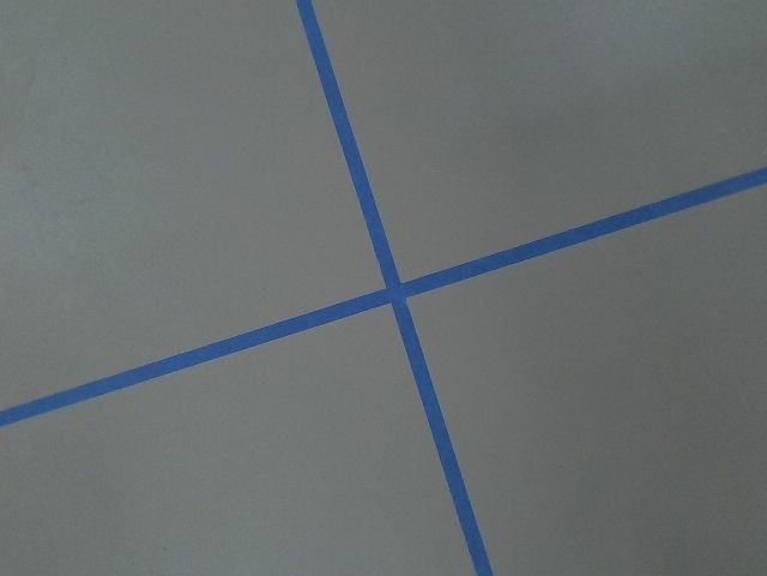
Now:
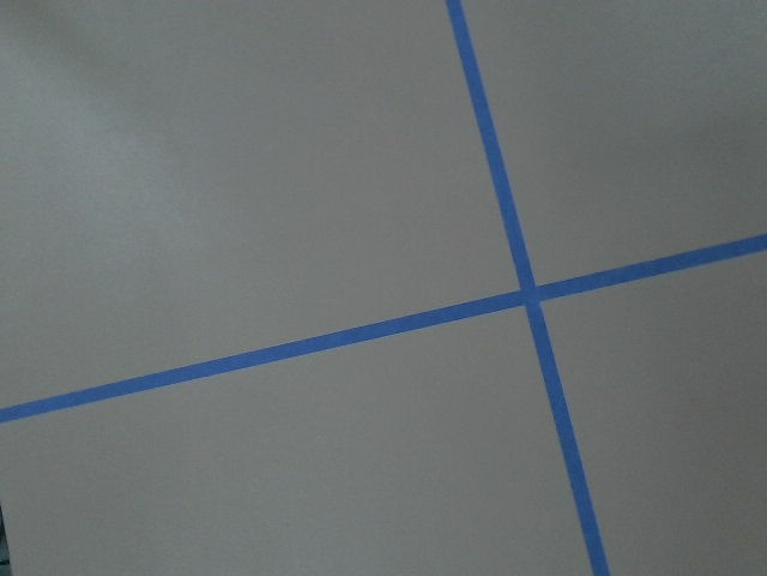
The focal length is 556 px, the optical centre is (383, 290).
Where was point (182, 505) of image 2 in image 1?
[59, 536]
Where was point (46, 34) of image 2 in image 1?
out of view
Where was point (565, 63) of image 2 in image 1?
[415, 58]
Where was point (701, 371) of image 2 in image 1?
[563, 354]
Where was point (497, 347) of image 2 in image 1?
[367, 346]
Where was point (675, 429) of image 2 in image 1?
[542, 412]
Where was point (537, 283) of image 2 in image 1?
[402, 280]
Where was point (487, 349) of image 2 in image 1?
[357, 350]
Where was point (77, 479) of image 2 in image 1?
out of view
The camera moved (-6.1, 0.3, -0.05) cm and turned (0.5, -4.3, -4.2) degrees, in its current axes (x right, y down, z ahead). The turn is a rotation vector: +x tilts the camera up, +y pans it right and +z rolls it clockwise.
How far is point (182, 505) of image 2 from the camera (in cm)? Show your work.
Same point in image 1: (59, 536)
Lens distortion: small
Corrected for the turn = (59, 536) rotated by (-0.5, 4.3, 4.2) degrees = (95, 510)
Disparity in x = 95 − 182 = -87 px
Pixels from centre = 95 − 383 = -288 px
Depth = (focal length × move right − pixels from centre × move ahead) ÷ disparity = (556 × (-6.1) − (-288) × (-0.05)) ÷ (-87) = (-3391.6 − 14.4) ÷ (-87) = -3406 ÷ (-87) = 39.1 cm
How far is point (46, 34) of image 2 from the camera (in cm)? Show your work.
Same point in image 1: out of view, so can't triangulate
Depth ≈ 42.3 cm
